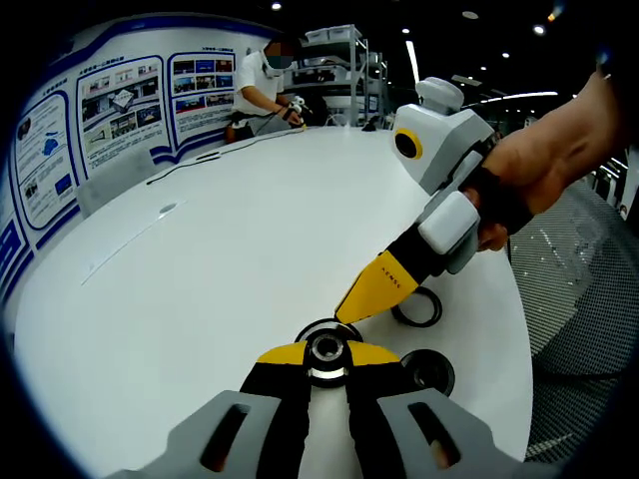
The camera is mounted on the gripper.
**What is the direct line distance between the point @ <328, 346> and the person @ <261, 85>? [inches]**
60.8 inches

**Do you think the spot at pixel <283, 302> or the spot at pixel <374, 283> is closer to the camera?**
the spot at pixel <374, 283>

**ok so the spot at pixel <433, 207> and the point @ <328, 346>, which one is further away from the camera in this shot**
the point @ <328, 346>

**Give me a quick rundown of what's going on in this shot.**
A gripper with yellow-tipped jaws is at a small round part with a metallic centre over a white table, and a hand is holding a second yellow-tipped device beside it. Other dark round parts lie nearby on the table. In the background, a person in a white shirt stands near poster boards and a storage rack.

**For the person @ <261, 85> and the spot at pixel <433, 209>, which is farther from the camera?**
the person @ <261, 85>

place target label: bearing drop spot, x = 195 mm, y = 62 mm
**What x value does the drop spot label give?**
195 mm

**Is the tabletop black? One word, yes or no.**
No

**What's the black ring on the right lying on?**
It's lying on the white table.

